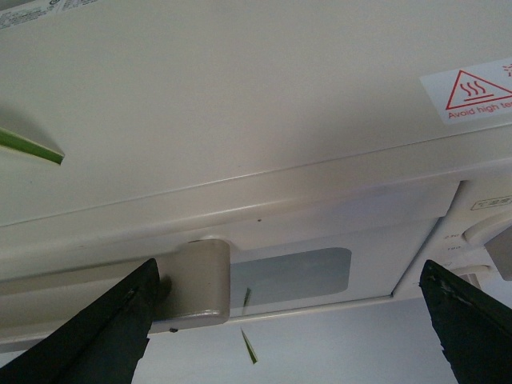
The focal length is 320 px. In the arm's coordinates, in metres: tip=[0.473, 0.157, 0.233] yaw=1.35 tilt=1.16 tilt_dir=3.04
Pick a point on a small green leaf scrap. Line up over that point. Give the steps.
Small green leaf scrap: at (11, 140)
Where the gripper would land: (326, 358)
Error right in the picture ~ -0.098 m
Error up in the picture ~ 0.047 m
Picture right, in the arm's axes = (cos(yaw), sin(yaw)) = (cos(1.35), sin(1.35)) = (0.219, 0.976)
Picture up, in the arm's axes = (-sin(yaw), cos(yaw)) = (-0.976, 0.219)
Move = error right * picture right + error up * picture up = -0.098 * (0.219, 0.976) + 0.047 * (-0.976, 0.219) = (-0.067, -0.085) m
New position = tip + move = (0.473, 0.157) + (-0.067, -0.085) = (0.406, 0.072) m
Distance to move = sqrt((-0.067)**2 + (-0.085)**2) = 0.108 m
Lined up already (within 0.02 m)? 0.108 >= 0.02, so no
